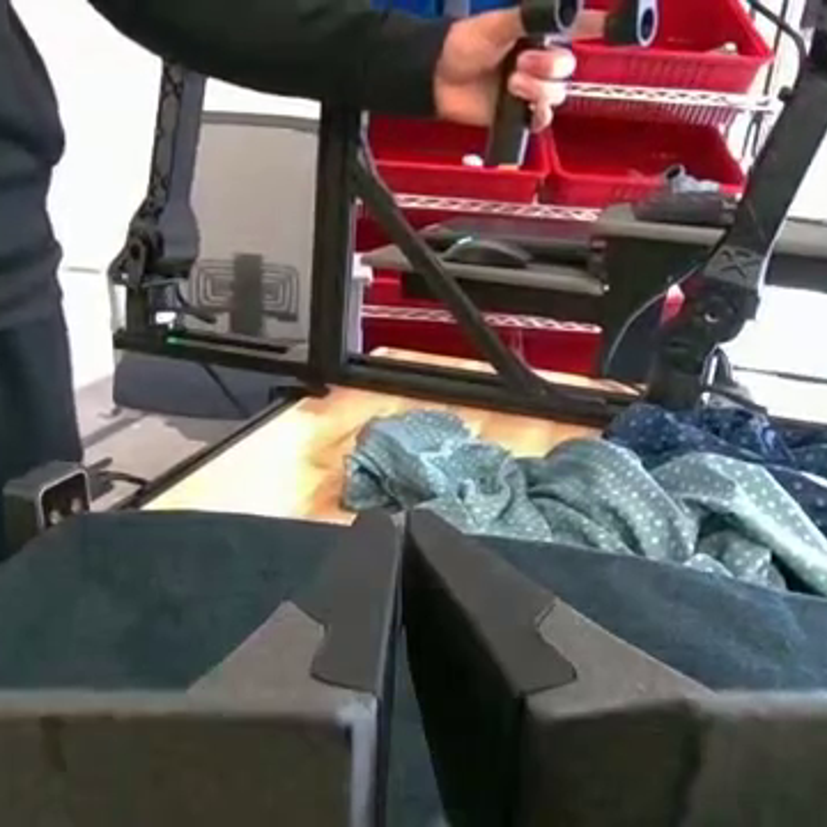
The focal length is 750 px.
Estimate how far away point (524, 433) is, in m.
0.717
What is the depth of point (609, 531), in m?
0.391
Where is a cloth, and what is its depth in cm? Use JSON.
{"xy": [704, 515], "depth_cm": 39.5}
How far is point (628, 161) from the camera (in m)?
2.433
